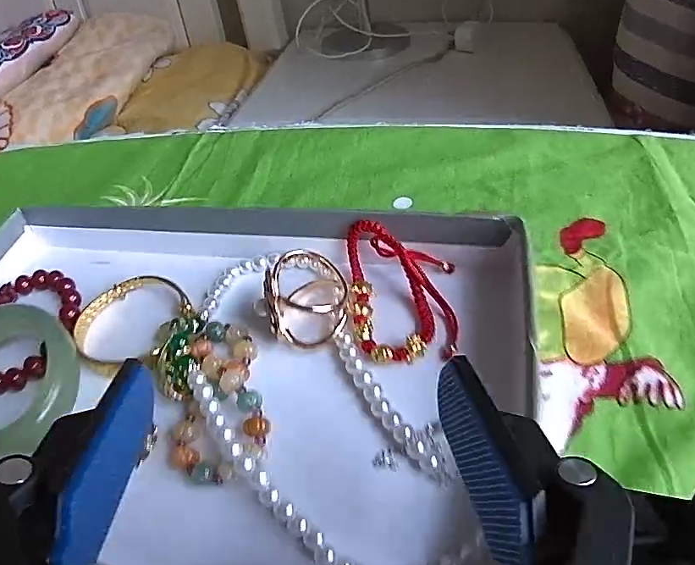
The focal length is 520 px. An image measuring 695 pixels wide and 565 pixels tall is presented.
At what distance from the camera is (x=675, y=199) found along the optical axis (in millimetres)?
253

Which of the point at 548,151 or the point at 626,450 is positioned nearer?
the point at 626,450

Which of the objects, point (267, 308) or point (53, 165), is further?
point (53, 165)

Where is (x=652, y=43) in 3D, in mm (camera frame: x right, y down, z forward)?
(400, -292, 532)

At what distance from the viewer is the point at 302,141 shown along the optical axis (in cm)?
33.6

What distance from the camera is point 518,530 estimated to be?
0.07 meters

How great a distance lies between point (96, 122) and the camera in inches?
29.21

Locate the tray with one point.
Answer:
(260, 222)

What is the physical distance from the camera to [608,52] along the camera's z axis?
83.8 cm

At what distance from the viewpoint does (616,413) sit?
178mm

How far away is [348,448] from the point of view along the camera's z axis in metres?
0.18

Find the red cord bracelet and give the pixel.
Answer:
(395,290)

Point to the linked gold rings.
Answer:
(306, 307)

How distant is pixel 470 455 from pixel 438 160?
234 mm

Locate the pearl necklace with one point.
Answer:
(294, 510)

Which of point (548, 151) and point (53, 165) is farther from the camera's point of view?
point (53, 165)

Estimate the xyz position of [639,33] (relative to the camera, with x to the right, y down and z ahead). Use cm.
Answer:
(39.1, -31.1, 54.5)

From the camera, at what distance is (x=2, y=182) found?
36.8 cm

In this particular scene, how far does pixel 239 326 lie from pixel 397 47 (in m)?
0.71

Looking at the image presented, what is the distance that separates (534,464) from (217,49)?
968mm

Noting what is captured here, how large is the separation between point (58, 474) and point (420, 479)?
0.422 ft

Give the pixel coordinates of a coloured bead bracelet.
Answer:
[217,383]
